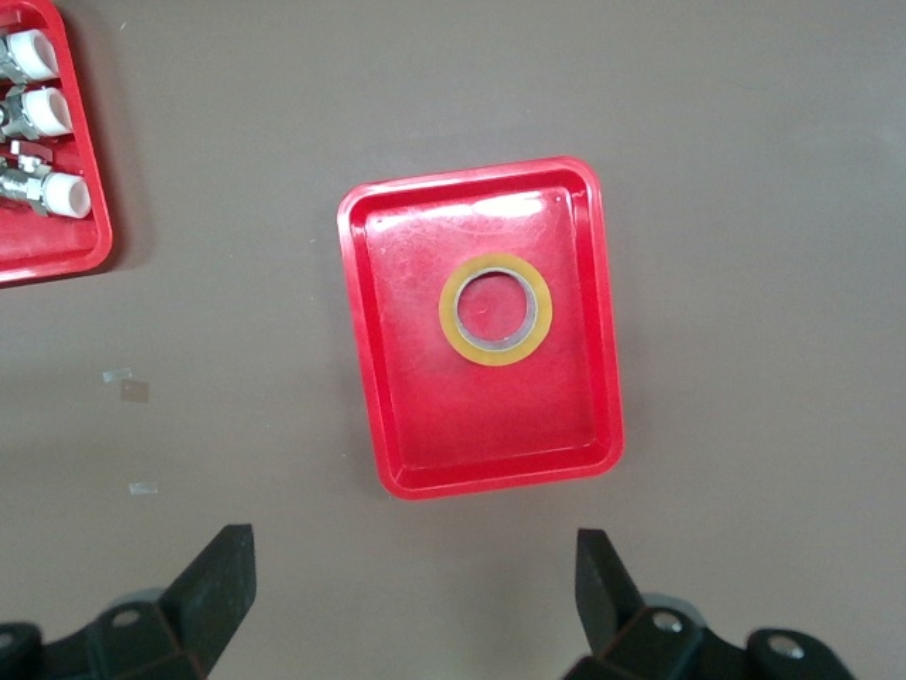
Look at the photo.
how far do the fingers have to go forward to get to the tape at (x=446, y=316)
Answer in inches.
Roughly 16 in ahead of the tips.

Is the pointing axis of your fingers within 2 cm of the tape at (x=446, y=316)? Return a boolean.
False

